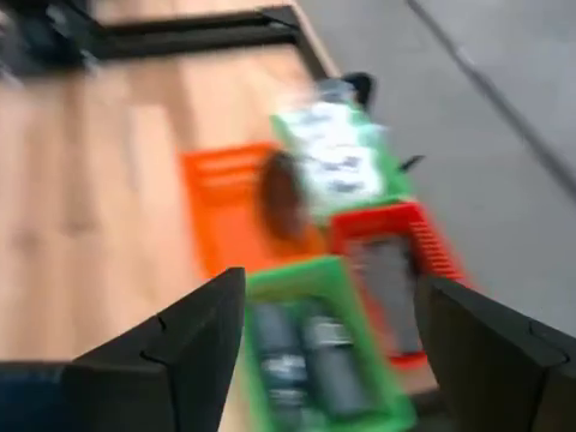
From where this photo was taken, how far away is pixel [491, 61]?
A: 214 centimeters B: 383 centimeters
A: 214 centimeters
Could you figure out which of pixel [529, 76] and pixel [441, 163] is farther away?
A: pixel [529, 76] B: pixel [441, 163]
A: pixel [529, 76]
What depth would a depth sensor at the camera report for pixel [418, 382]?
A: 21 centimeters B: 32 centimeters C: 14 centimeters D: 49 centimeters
B: 32 centimeters
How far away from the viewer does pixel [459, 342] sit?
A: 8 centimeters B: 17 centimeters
A: 8 centimeters
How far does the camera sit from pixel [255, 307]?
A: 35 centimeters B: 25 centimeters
A: 35 centimeters
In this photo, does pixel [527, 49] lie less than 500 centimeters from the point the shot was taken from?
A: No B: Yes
B: Yes
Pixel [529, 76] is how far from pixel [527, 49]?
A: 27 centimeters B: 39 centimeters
A: 27 centimeters
